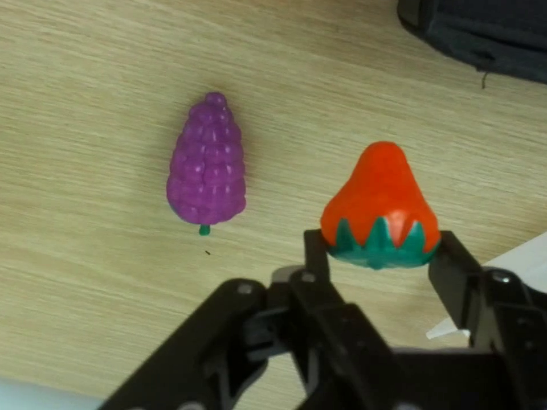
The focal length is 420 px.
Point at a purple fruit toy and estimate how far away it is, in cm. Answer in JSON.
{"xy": [205, 183], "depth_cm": 23.3}
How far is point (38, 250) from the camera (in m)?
0.317
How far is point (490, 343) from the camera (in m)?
0.105
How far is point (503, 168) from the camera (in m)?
0.254
